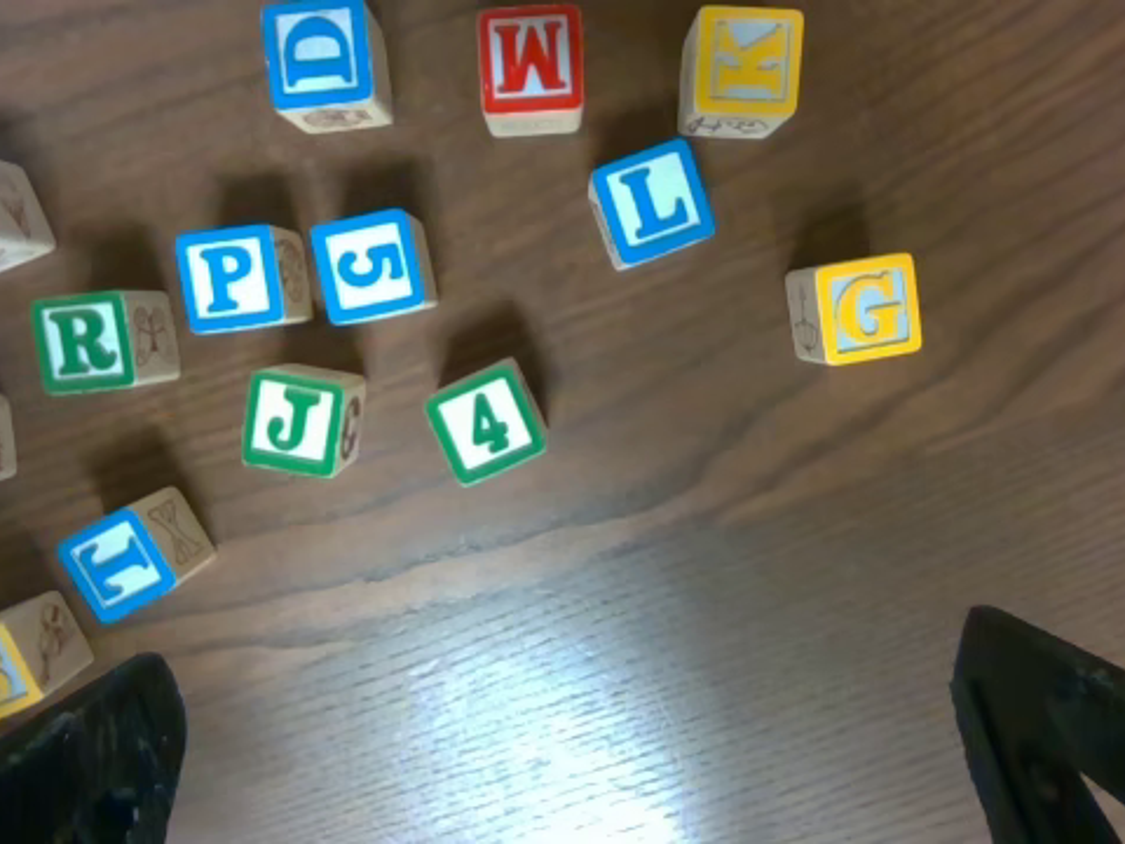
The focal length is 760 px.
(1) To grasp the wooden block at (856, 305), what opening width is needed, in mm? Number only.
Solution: 37
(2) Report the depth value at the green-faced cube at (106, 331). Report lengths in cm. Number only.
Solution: 23.4
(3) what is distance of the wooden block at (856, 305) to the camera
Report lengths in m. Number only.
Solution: 0.229
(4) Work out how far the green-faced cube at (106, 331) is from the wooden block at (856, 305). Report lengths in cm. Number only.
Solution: 23.0
